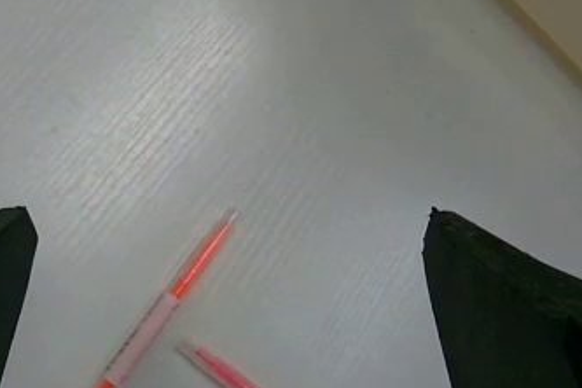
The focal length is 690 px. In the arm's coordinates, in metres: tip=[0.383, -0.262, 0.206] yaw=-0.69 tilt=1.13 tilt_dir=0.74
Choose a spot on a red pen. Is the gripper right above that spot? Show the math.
Red pen: at (205, 359)
Going straight down, the gripper lands at: (130, 270)
Error right in the picture: about 0.038 m
Error up in the picture: about -0.043 m
Picture right, in the arm's axes = (cos(yaw), sin(yaw)) = (cos(-0.69), sin(-0.69)) = (0.771, -0.637)
Picture up, in the arm's axes = (-sin(yaw), cos(yaw)) = (0.637, 0.771)
Move = error right * picture right + error up * picture up = 0.038 * (0.771, -0.637) + (-0.043) * (0.637, 0.771) = (0.002, -0.057) m
Target = tip + move = (0.383, -0.262) + (0.002, -0.057) = (0.385, -0.319) m
Distance to move = sqrt(0.002^2 + (-0.057)^2) = 0.057 m
Lined up (within 0.02 m)? 0.057 >= 0.02, so no
